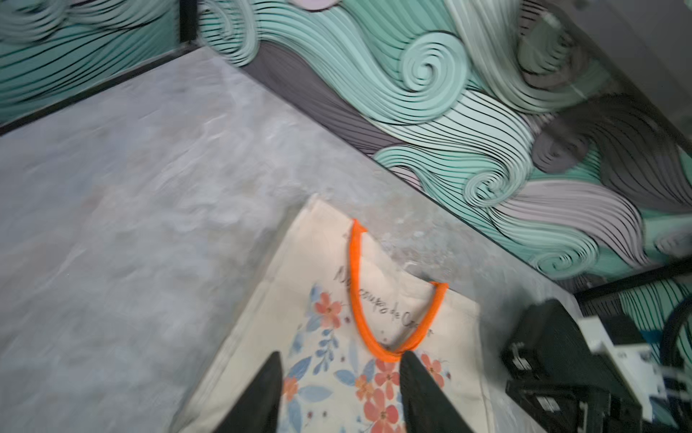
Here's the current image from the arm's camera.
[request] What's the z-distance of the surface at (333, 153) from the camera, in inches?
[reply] 19.1
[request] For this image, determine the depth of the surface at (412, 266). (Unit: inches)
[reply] 17.2
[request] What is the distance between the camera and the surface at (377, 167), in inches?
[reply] 21.3
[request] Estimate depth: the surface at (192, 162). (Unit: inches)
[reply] 13.0
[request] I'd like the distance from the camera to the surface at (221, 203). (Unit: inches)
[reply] 12.6
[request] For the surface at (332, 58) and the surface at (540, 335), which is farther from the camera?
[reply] surface at (332, 58)
